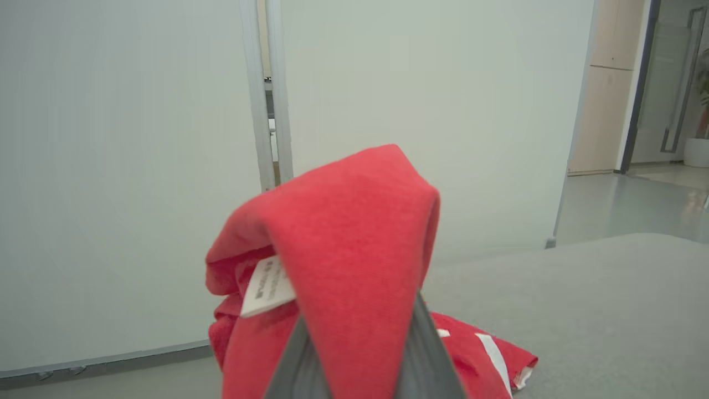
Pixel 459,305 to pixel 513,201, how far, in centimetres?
Approximately 61.7 centimetres
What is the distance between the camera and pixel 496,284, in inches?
Approximately 20.3 inches
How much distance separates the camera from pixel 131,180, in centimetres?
Approximately 62.4 centimetres
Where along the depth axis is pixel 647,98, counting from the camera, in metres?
Approximately 2.821 metres
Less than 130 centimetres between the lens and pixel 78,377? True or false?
True
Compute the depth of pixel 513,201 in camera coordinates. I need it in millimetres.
Approximately 921 millimetres
